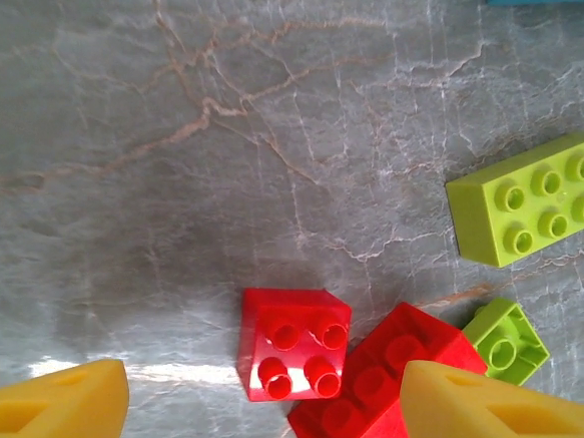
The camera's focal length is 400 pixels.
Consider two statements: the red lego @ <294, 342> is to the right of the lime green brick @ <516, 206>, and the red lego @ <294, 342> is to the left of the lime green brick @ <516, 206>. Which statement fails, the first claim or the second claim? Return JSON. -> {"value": "the first claim"}
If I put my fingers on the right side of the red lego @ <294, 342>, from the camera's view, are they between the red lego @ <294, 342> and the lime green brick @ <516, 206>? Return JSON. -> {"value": "yes"}
